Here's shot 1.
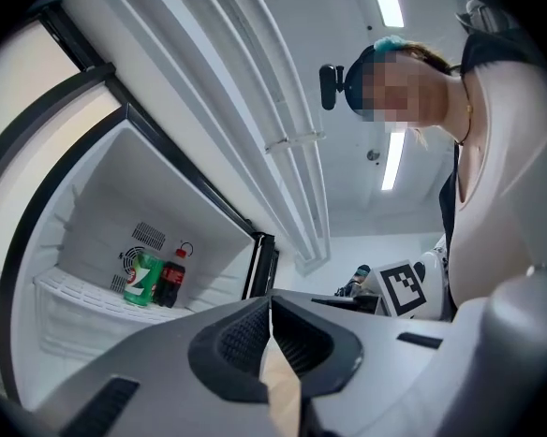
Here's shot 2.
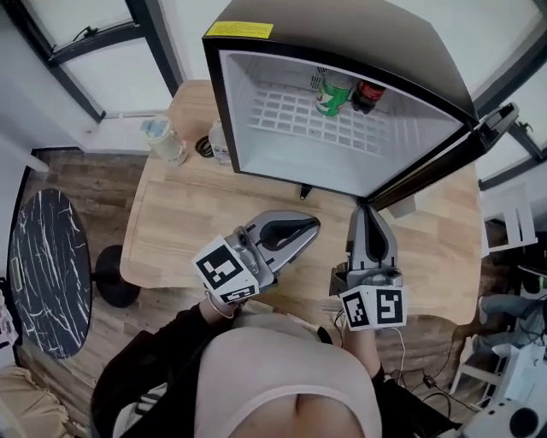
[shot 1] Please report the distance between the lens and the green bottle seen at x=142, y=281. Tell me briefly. About 0.19 metres from the camera.
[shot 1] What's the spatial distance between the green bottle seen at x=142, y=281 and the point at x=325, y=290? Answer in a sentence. It comes to 2.82 metres.
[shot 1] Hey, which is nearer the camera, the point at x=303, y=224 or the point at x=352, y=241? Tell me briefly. The point at x=303, y=224.
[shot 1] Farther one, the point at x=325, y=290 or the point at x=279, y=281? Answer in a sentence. The point at x=325, y=290 lies farther out.
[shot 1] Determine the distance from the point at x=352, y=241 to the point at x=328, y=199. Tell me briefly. Straight line: 1.06 metres.
